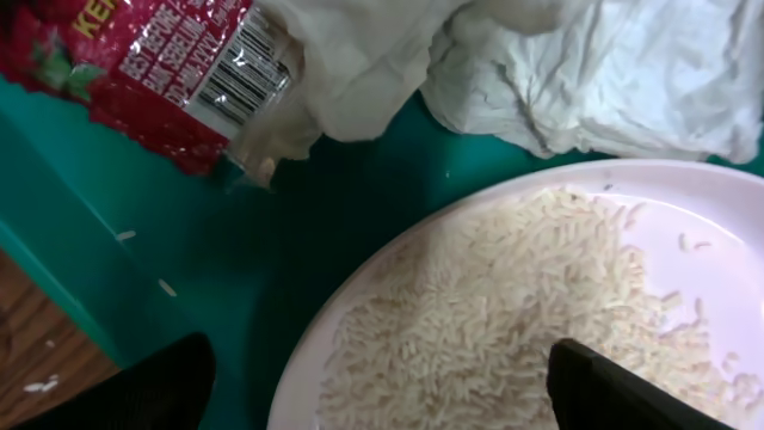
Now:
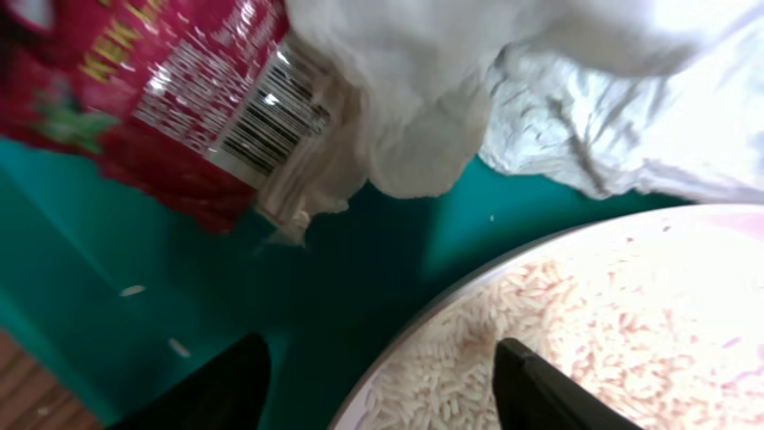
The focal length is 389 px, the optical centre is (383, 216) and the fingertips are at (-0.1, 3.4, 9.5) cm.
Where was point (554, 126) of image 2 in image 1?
[500, 88]
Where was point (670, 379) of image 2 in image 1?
[610, 327]
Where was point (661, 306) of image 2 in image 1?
[603, 260]
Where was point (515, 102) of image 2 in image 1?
[463, 66]
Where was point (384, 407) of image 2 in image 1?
[349, 347]
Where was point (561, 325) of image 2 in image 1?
[510, 275]
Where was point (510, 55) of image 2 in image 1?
[456, 23]
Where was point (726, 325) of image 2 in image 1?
[663, 280]
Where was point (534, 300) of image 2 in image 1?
[485, 251]
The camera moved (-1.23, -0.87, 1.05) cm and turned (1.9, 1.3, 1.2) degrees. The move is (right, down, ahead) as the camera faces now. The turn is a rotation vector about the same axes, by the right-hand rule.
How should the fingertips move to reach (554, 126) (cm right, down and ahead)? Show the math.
Match in image 1: (500, 88)
Lens distortion: small
With the camera's turn undone = (500, 88) rotated by (-1.9, -1.3, -1.2) degrees = (487, 101)
Parallax in x = 487 - 554 = -67 px
Pixels from centre = 487 - 383 = 104 px
Depth = (focal length * move right - pixels from centre * move ahead) / parallax = (389 * (-1.23) - 104 * 1.05) / (-67) = (-478.47 - 109.2) / (-67) = -587.67 / (-67) = 8.8 cm
Right of the camera = (x - centre x) * depth / focal length = (554 - 383) * 8.8 / 389 = 3.9 cm
Down from the camera = (y - centre y) * depth / focal length = (126 - 216) * 8.8 / 389 = -2.0 cm
Offset = (right, down, depth) - fingertips = (3.9, -2.0, 8.8) - (-0.1, 3.4, 9.5) = (4.0, -5.4, -0.7) cm
Would the fingertips close on that exact spot? no
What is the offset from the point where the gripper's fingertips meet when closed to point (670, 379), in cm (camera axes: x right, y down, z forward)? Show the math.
Match in image 1: (610, 327)
Lens distortion: small
With the camera's turn undone = (610, 327) rotated by (-1.9, -1.3, -1.2) degrees = (603, 335)
Parallax in x = 603 - 670 = -67 px
Pixels from centre = 603 - 383 = 220 px
Depth = (focal length * move right - pixels from centre * move ahead) / parallax = (389 * (-1.23) - 220 * 1.05) / (-67) = (-478.47 - 231) / (-67) = -709.47 / (-67) = 10.6 cm
Right of the camera = (x - centre x) * depth / focal length = (670 - 383) * 10.6 / 389 = 7.8 cm
Down from the camera = (y - centre y) * depth / focal length = (379 - 216) * 10.6 / 389 = 4.4 cm
Offset = (right, down, depth) - fingertips = (7.8, 4.4, 10.6) - (-0.1, 3.4, 9.5) = (7.9, 1.0, 1.1) cm
Would the fingertips close on that exact spot? no
